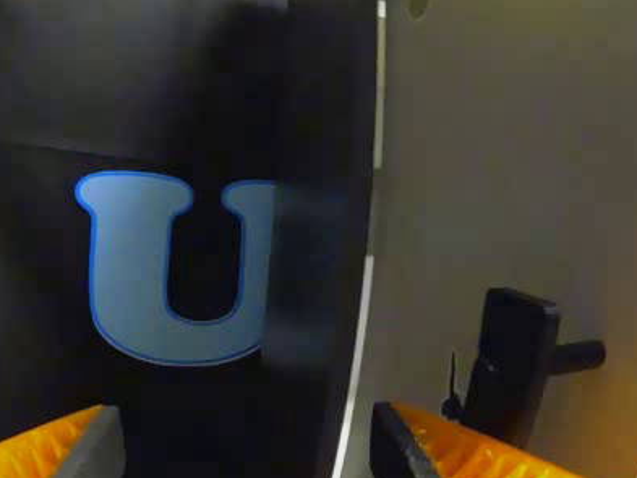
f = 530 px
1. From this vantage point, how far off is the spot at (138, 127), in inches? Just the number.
25.2
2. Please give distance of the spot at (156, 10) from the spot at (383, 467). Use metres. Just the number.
0.708
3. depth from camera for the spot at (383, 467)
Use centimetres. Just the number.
14.1
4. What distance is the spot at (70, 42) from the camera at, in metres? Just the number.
0.601
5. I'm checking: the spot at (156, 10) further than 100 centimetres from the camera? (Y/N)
N
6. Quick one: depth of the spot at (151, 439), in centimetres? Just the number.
68.1
